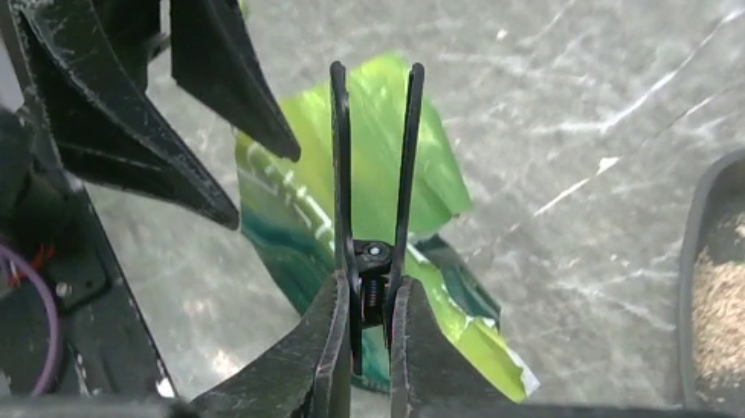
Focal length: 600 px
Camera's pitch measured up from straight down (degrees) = 28 deg
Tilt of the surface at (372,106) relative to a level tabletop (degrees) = 6 deg
